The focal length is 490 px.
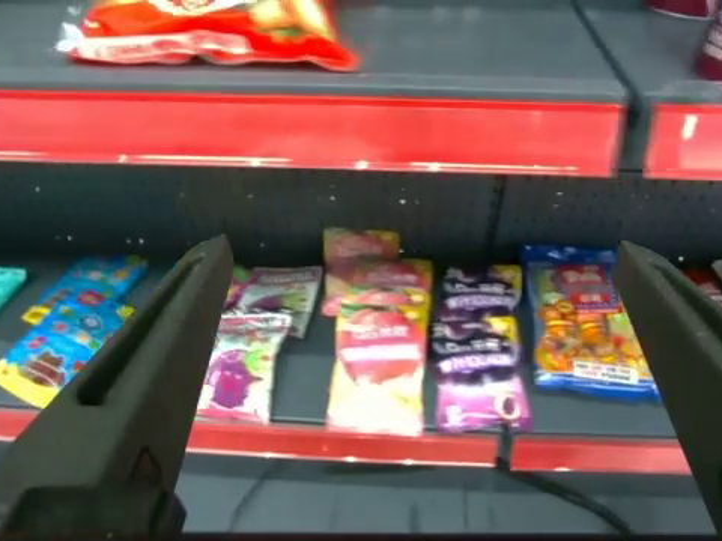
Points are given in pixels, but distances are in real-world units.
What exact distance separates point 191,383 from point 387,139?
8.26 inches

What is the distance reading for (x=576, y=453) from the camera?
0.559 meters

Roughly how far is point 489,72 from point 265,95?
0.130 metres

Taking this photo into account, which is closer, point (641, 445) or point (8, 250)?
point (641, 445)

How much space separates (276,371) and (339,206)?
0.246m

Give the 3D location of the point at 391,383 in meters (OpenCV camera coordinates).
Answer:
(0.038, 0.137, 0.591)

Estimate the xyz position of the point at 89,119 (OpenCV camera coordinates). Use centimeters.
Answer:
(-15.7, -8.7, 29.8)

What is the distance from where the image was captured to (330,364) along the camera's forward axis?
632 mm

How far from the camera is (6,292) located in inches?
27.98

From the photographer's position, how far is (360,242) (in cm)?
74.3

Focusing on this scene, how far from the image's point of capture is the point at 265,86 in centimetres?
28.5

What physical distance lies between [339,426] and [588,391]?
0.300m

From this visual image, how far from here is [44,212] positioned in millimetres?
754

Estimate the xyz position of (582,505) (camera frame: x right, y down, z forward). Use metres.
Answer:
(0.402, 0.427, 0.868)

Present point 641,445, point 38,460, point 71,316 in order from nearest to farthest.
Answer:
point 38,460 → point 641,445 → point 71,316

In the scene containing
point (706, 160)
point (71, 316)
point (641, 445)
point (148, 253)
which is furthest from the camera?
point (148, 253)

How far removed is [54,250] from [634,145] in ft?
2.624

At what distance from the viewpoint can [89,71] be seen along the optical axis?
0.311 m

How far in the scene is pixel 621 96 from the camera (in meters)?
0.266

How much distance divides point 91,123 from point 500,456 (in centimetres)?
51.6

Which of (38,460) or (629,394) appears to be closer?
(38,460)

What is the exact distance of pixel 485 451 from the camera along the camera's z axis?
0.567 meters

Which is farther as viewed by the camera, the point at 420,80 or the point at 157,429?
the point at 420,80
